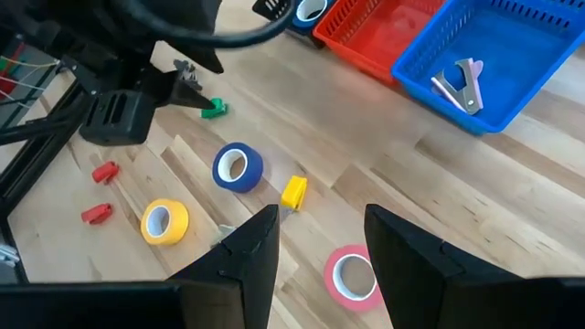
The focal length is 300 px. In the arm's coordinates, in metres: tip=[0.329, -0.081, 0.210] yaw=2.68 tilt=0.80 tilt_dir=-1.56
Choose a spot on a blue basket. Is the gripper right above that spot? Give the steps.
Blue basket: at (521, 35)
Where the gripper would land: (402, 248)
Error right in the image ≈ 0.143 m
Error up in the image ≈ 0.211 m
Image right, in the arm's axes = (cos(yaw), sin(yaw)) = (cos(2.68), sin(2.68)) = (-0.895, 0.445)
Image up, in the arm's axes = (-sin(yaw), cos(yaw)) = (-0.445, -0.895)
Move = error right × image right + error up × image up = 0.143 × (-0.895, 0.445) + 0.211 × (-0.445, -0.895) = (-0.222, -0.125) m
New position = tip + move = (0.329, -0.081) + (-0.222, -0.125) = (0.107, -0.206) m
Distance to move = √((-0.222)² + (-0.125)²) = 0.255 m
Lined up (within 0.02 m)? 0.255 ≥ 0.02, so no
